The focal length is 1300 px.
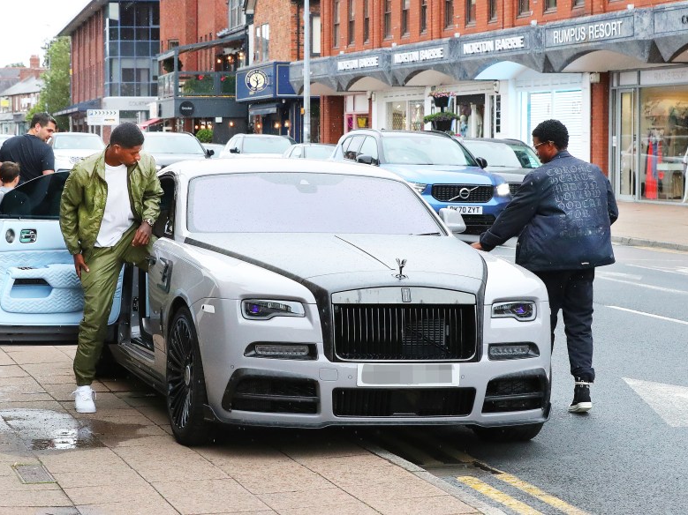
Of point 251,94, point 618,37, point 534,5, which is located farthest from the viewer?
point 251,94

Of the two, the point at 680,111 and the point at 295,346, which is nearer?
the point at 295,346

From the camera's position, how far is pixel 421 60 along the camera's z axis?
135 ft

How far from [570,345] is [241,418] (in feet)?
8.29

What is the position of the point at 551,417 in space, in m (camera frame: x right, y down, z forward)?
(1.27, 0.98, 7.97)

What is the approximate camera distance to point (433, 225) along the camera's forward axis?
8050 mm

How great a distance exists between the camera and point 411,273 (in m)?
6.61

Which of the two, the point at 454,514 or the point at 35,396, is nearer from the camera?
the point at 454,514

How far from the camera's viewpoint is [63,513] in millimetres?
5325

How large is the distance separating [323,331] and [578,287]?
225cm

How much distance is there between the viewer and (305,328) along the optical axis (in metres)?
6.40

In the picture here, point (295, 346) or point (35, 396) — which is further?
point (35, 396)

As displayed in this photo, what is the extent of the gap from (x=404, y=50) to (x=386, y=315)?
1444 inches

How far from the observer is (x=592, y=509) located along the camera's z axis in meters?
5.85

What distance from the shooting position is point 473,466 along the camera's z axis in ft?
22.3

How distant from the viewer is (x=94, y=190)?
307 inches

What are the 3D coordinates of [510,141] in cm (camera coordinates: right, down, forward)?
(328, -229, 2567)

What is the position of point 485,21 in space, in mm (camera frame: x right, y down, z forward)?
(4205, -7032, 38671)

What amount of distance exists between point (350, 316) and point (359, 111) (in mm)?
44192

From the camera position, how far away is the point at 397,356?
6.50 meters

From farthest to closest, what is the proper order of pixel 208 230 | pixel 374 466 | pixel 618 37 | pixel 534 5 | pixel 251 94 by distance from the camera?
pixel 251 94, pixel 534 5, pixel 618 37, pixel 208 230, pixel 374 466

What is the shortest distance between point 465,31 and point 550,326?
33.6m

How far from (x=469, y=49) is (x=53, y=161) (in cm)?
2687
